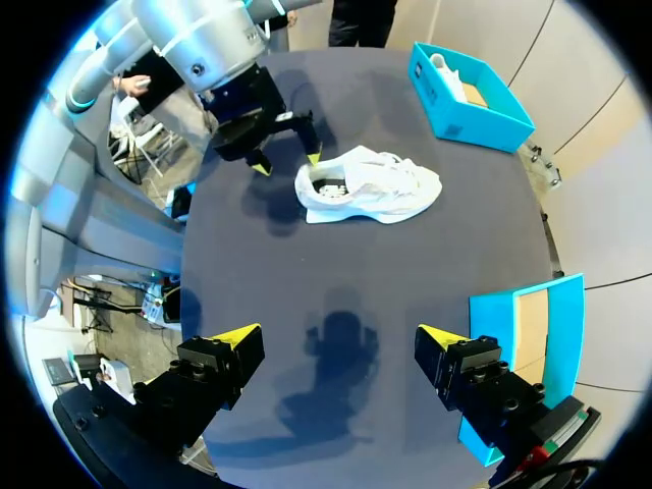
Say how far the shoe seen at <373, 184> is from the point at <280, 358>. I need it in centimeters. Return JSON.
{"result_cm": 35.9}
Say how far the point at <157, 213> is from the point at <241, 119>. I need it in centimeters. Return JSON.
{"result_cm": 71.2}
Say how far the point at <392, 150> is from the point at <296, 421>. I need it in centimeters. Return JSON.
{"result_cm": 64.5}
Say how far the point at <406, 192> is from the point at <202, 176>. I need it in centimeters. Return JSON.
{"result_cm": 50.7}
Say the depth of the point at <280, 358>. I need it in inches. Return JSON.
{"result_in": 14.5}
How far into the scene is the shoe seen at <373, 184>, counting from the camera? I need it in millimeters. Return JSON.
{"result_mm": 335}
